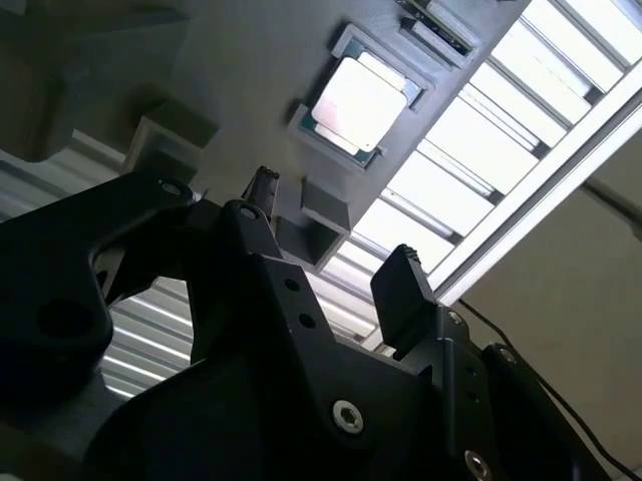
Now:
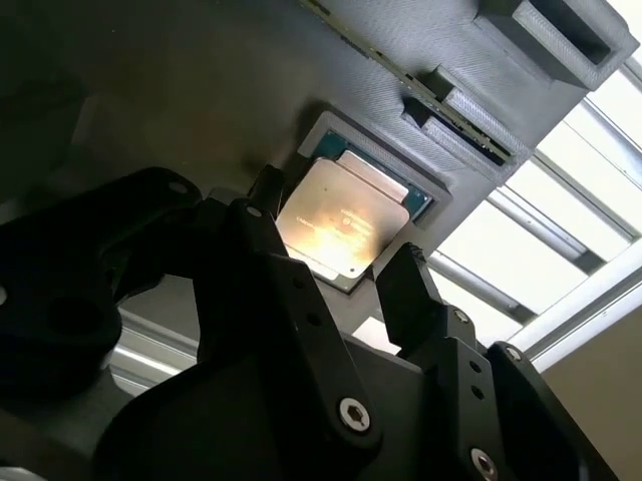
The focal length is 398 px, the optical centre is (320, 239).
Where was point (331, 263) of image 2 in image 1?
[353, 139]
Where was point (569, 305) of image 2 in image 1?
[528, 187]
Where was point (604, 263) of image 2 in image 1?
[551, 150]
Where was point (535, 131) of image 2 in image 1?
[490, 40]
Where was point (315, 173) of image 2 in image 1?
[343, 69]
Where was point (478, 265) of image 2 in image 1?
[458, 152]
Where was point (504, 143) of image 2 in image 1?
[465, 39]
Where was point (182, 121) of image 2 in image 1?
[252, 37]
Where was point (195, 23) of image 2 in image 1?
out of view
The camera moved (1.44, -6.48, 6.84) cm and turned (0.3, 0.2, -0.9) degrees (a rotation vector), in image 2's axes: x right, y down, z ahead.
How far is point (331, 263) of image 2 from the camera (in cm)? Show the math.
Match in image 1: (353, 139)
Lens distortion: small
Corrected for the turn = (353, 139) rotated by (-0.3, -0.2, 0.9) degrees = (353, 142)
Disparity in y = 142 − 263 = -121 px
Pixels from centre = 142 − 239 = -97 px
Depth = (focal length × move down − pixels from centre × move ahead) / disparity = (398 × (-6.48) − (-97) × 6.84) / (-121) = (-2579.04 − (-663.48)) / (-121) = -1915.56 / (-121) = 15.8 cm
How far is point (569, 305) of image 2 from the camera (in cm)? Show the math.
Match in image 1: (528, 187)
Lens distortion: small
Corrected for the turn = (528, 187) rotated by (-0.3, -0.2, 0.9) degrees = (527, 192)
Disparity in y = 192 − 305 = -113 px
Pixels from centre = 192 − 239 = -47 px
Depth = (focal length × move down − pixels from centre × move ahead) / disparity = (398 × (-6.48) − (-47) × 6.84) / (-113) = (-2579.04 − (-321.48)) / (-113) = -2257.56 / (-113) = 20.0 cm
